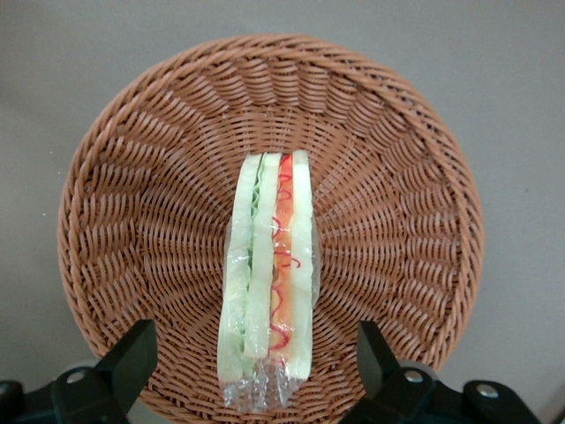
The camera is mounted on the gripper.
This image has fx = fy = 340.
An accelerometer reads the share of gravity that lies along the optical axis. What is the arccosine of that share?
9°

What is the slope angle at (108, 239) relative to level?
62°

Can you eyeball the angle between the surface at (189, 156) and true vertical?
87°

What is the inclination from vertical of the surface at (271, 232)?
51°

